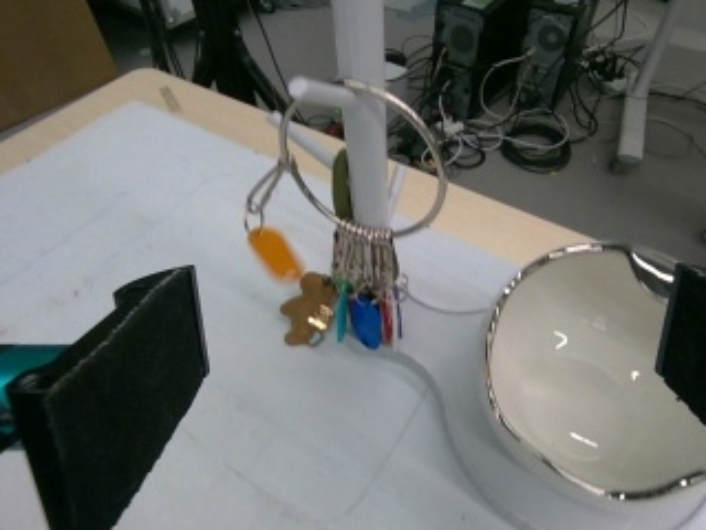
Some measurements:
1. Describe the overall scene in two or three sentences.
A large metal ring holding clips and colourful tags hangs from a peg on a white stand, which is on a table with a white surface. A shiny pale bowl with a silver rim sits to the right, and two dark gripper fingers reach in from the sides. Behind the table, there are computers and a tangle of cables on the floor.
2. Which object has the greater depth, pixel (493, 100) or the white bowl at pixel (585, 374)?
Pixel (493, 100).
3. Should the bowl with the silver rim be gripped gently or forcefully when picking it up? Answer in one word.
Gently
